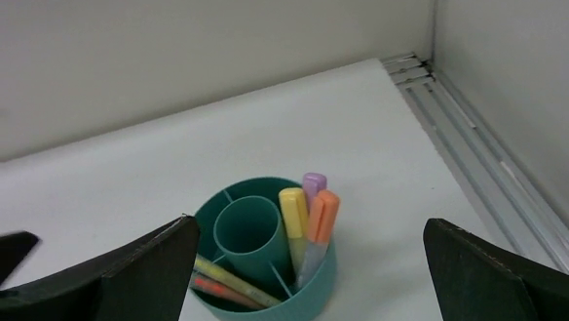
Could you estimate how far the yellow marker near column 293, row 203 is from the camera?
A: 71.6 centimeters
B: 23.7 centimeters
C: 49.5 centimeters
D: 34.2 centimeters
-> D
Give the along-axis distance from the fingertip plane to the round teal plastic organiser near column 302, row 305.
A: 5.3 centimeters
B: 7.9 centimeters
-> A
What's the depth to the orange marker near column 325, row 203?
A: 52.9 centimeters
B: 86.7 centimeters
C: 32.3 centimeters
-> C
